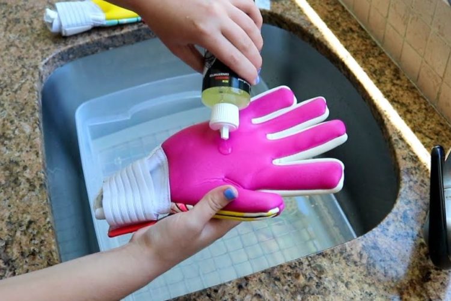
Prompt: How much is the distance from the white nozzle cap at (225,118) to the plastic squeeze bottle at (223,95), in inches? Number only.
Response: 1.2

Prompt: How much is the distance from the pink goalkeeper glove at (231,162) to the bottle label at (221,75), in inches? Number only.
Response: 3.4

Prompt: How much is the distance from the glove cuff at (136,192) to the point at (397,256), in inches? Number only.
Response: 10.2

Prompt: How much is the distance from the point at (442,7) to the point at (377,20), in inches? Number only.
Response: 5.1

Prompt: Depth estimate for the glove cuff at (136,192), please. (Unit: inches) Number only.
Response: 28.4

Prompt: Tell me the distance from the viewpoint to the bottle label. (Unit: inches) Number only.
Response: 27.7

Prompt: What's the camera's distance to the pink goalkeeper glove, in inches? Number only.
Response: 28.2

Prompt: What's the depth to the white nozzle cap, in inches? Number only.
Response: 27.4

